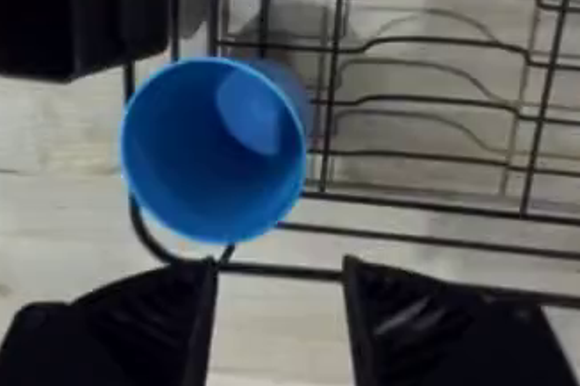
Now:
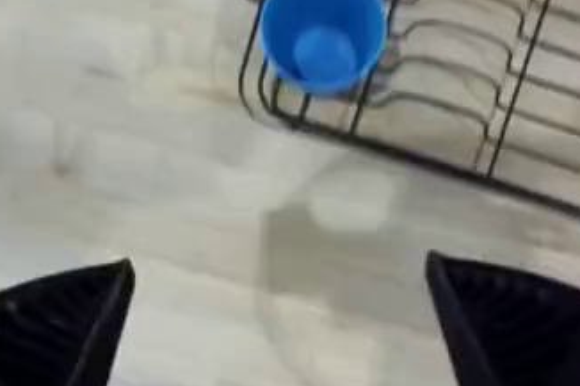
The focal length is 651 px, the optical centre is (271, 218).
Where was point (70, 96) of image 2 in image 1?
out of view
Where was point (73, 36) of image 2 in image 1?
out of view
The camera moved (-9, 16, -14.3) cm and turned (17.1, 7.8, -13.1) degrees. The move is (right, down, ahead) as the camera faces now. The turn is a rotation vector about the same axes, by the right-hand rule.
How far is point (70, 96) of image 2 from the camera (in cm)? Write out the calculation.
In image 1: out of view, so can't triangulate
Depth: about 52.3 cm
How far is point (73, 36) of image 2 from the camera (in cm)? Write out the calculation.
In image 1: out of view, so can't triangulate
Depth: about 52.1 cm
